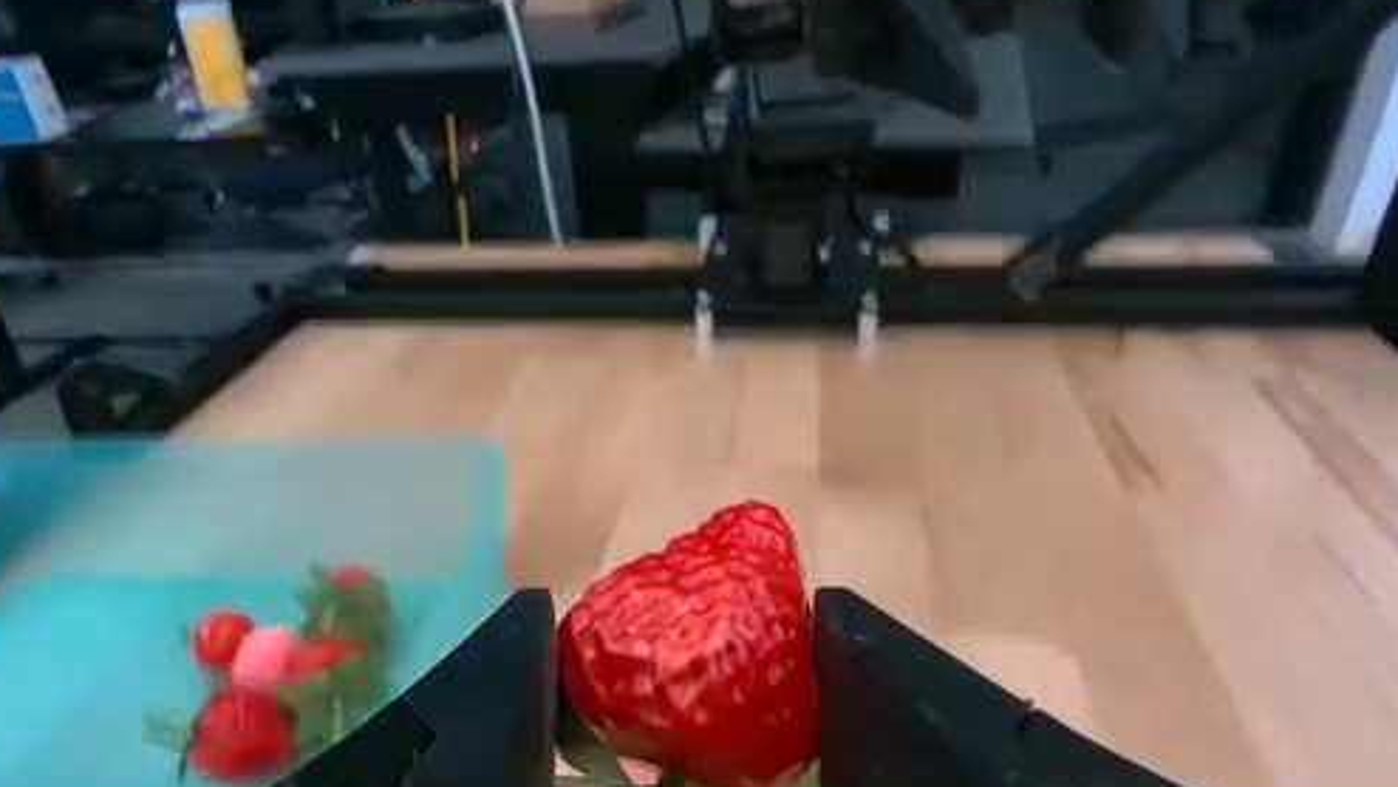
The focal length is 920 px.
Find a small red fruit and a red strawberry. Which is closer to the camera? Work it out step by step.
Small red fruit: pixel (219, 635), depth ~ 35.7 cm
Red strawberry: pixel (686, 644), depth ~ 9.1 cm
Comparison: 9.1 < 35.7
Answer: red strawberry
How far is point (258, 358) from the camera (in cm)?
65.0
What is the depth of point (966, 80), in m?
0.278
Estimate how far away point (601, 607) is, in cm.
9.6
